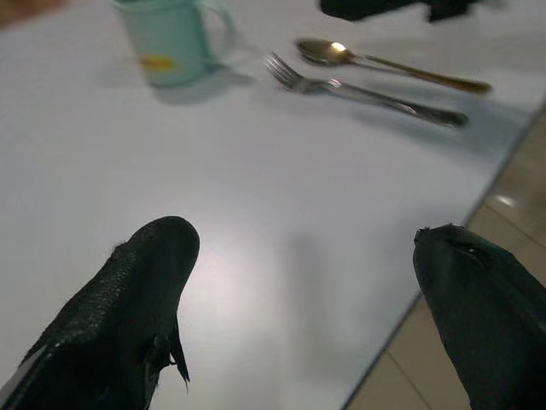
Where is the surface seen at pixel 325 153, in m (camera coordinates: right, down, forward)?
(0.040, -0.041, 0.282)

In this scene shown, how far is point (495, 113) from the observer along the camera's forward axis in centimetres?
29.0

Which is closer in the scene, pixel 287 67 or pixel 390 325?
pixel 390 325

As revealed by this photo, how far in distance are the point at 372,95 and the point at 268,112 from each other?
0.317 ft

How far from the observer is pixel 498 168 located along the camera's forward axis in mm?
254

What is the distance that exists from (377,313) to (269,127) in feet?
0.605

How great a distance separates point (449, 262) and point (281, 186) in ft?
0.609

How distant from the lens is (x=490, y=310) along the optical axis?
0.228 ft

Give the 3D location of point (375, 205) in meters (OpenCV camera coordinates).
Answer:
(0.070, 0.001, 0.244)

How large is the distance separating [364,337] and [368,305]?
0.74 inches

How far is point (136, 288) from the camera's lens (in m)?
0.068

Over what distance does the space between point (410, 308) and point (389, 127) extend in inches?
6.20

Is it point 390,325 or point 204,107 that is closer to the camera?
point 390,325

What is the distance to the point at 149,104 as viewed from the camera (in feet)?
1.159

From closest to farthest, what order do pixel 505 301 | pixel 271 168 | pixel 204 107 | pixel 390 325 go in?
pixel 505 301 → pixel 390 325 → pixel 271 168 → pixel 204 107

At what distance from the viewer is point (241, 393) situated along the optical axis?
6.91 inches

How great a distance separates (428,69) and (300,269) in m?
0.248

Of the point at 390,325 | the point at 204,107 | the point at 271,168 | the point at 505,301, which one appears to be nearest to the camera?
the point at 505,301

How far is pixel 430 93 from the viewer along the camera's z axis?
31.5 centimetres

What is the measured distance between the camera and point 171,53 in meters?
0.324

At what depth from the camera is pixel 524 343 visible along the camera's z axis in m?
0.064

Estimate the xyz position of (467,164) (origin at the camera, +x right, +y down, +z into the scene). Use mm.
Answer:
(143, -30, 259)
